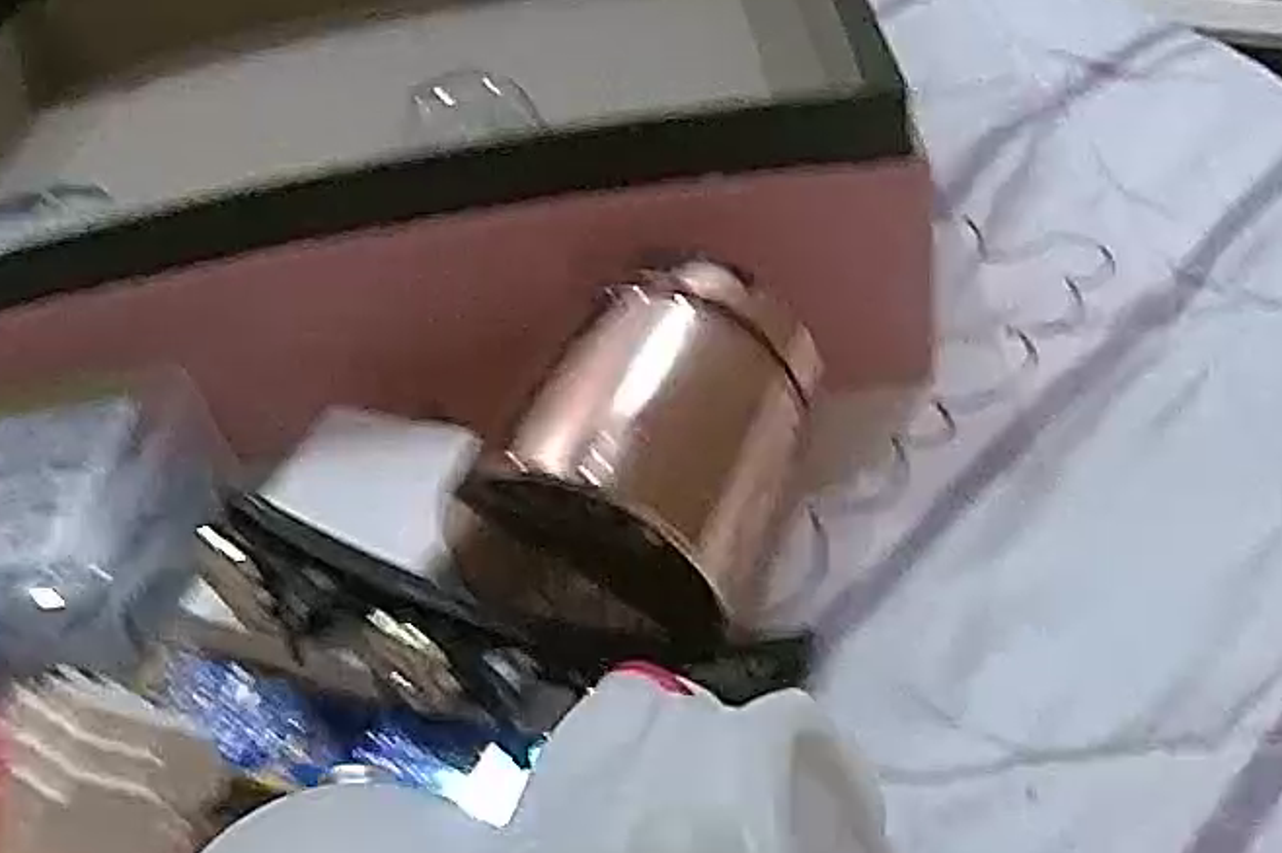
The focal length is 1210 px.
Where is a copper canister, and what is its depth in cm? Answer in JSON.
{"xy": [638, 499], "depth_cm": 16.3}
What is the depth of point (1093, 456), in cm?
19.1
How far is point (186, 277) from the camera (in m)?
0.20
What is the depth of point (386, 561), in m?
0.17
